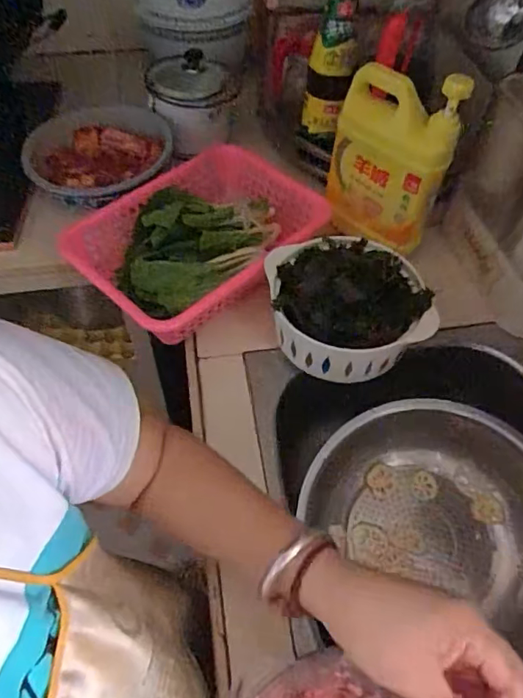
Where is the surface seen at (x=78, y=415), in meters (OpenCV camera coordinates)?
(-0.109, 0.040, 0.307)

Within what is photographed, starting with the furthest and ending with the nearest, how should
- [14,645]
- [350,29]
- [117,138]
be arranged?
[117,138]
[350,29]
[14,645]

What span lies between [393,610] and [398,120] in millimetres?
529

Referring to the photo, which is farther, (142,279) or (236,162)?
(236,162)

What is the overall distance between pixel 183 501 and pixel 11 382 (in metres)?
0.187

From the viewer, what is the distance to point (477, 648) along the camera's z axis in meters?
0.278

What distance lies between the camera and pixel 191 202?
0.700 metres

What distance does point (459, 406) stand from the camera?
0.617 metres

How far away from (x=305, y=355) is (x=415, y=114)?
1.002ft

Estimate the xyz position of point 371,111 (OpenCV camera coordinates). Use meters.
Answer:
(0.132, -0.286, 0.622)

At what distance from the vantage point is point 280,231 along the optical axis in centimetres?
73.3

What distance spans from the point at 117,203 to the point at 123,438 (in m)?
0.438

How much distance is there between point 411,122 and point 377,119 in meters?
0.043

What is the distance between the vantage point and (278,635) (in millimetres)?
409

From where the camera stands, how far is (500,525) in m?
0.630

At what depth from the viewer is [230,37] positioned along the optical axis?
0.866m

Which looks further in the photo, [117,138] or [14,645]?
[117,138]

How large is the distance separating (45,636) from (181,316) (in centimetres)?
35.9

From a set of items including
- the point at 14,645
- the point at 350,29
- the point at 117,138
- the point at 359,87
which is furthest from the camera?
the point at 117,138

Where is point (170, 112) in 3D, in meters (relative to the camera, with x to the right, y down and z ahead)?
(-0.143, -0.371, 0.812)

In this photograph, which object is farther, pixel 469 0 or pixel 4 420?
pixel 469 0

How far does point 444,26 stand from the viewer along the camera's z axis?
2.281ft

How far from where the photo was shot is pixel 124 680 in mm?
308
